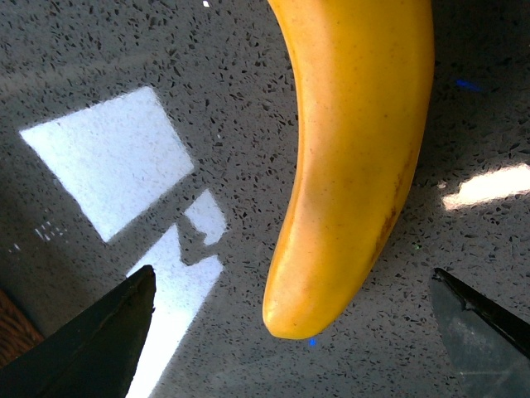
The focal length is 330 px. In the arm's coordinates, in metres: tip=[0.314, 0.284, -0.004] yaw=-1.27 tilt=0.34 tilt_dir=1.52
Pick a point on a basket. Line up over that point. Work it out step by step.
Basket: at (19, 336)
Where the gripper would land: (303, 248)
Gap right in the picture ≈ -0.227 m
Gap up in the picture ≈ -0.145 m
Picture right, in the arm's axes = (cos(yaw), sin(yaw)) = (cos(-1.27), sin(-1.27)) = (0.296, -0.955)
Picture up, in the arm's axes = (-sin(yaw), cos(yaw)) = (0.955, 0.296)
Move = gap right · picture right + gap up · picture up = -0.227 · (0.296, -0.955) + (-0.145) · (0.955, 0.296) = (-0.206, 0.174) m
New position = tip + move = (0.314, 0.284) + (-0.206, 0.174) = (0.108, 0.458) m
Length of the move = √((-0.206)² + 0.174²) = 0.270 m
Lined up before moving (within 0.02 m)? 0.270 ≥ 0.02, so no
